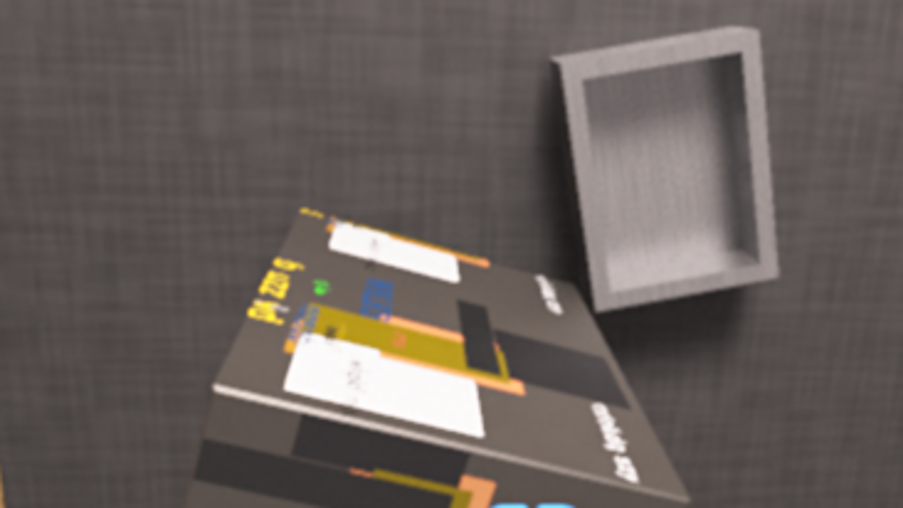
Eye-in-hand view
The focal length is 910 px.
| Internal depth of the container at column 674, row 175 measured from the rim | 1 in |
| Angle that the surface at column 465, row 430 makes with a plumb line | 0 degrees |
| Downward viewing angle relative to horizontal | 74 degrees |
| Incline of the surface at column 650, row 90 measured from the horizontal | 0 degrees |
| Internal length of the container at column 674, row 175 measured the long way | 3 in |
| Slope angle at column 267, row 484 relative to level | 0 degrees |
